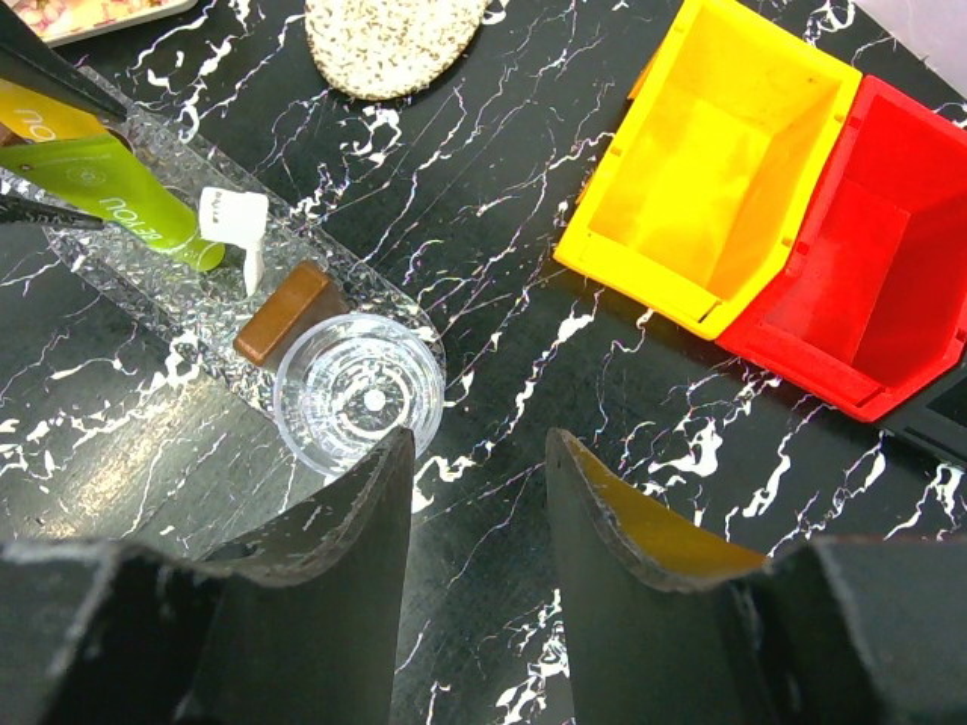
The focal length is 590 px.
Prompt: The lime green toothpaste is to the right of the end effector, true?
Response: No.

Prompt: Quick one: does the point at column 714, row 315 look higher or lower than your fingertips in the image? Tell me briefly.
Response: In the image, the point at column 714, row 315 appears higher than the fingertips.

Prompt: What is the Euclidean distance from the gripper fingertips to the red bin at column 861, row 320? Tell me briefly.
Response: About 0.393m from the red bin at column 861, row 320.

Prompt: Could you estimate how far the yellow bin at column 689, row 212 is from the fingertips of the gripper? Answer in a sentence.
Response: The fingertips are 0.336m from the yellow bin at column 689, row 212.

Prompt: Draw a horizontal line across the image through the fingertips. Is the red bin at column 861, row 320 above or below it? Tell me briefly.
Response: In the image, the red bin at column 861, row 320 is above the fingertips.

